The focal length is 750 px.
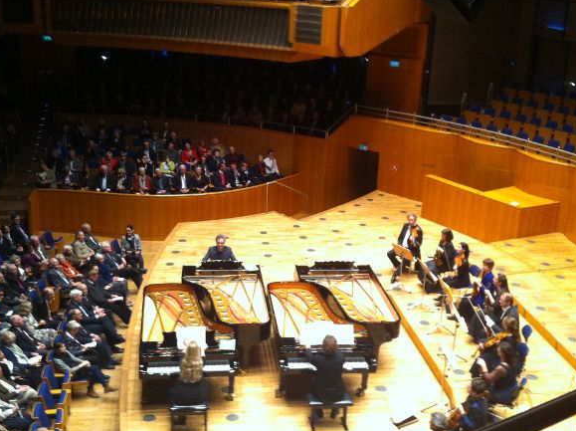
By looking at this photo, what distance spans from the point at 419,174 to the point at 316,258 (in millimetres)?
5197

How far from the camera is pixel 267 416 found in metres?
8.28

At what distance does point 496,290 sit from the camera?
9.26 metres

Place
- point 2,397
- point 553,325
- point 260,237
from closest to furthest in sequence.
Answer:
point 2,397 < point 553,325 < point 260,237

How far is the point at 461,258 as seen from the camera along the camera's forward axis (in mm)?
10502

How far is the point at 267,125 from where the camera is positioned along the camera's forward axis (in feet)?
60.3

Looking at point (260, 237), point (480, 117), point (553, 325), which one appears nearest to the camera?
point (553, 325)

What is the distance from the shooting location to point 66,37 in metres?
18.2

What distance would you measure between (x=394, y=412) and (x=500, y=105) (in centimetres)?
1063

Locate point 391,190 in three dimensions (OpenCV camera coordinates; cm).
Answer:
(241, -58, 1750)

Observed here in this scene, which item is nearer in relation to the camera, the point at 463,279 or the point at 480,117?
the point at 463,279

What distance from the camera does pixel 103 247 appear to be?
1260cm

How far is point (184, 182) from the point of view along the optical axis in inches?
620

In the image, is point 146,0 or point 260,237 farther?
point 146,0

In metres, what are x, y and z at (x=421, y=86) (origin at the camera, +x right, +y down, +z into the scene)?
(3.21, -3.12, 18.03)

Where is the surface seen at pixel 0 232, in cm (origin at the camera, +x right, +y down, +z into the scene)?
(-502, 30, 1300)

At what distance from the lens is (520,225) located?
523 inches

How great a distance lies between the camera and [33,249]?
489 inches

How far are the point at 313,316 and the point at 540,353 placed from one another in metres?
2.89

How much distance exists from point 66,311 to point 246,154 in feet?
29.8

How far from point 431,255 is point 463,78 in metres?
7.26

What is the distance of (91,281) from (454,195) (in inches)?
269
